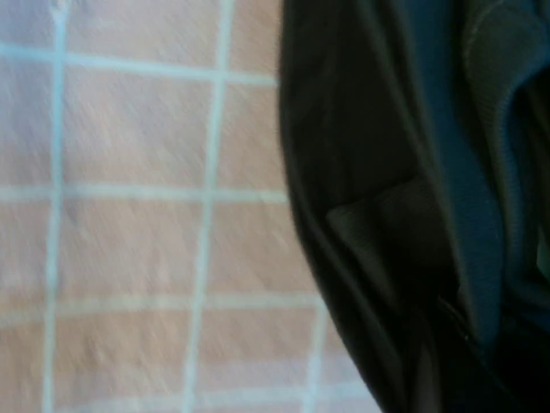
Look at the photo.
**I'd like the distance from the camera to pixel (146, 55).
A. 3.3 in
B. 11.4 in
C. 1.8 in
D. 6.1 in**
D.

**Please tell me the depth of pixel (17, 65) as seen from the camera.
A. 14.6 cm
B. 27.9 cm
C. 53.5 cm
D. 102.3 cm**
A.

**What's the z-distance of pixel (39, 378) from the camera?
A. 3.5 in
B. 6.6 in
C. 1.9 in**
B.

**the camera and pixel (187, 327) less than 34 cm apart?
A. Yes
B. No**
A.

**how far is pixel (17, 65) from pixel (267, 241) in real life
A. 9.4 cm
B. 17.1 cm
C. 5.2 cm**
A.

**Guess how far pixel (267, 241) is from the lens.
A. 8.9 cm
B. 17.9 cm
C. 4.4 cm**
B.

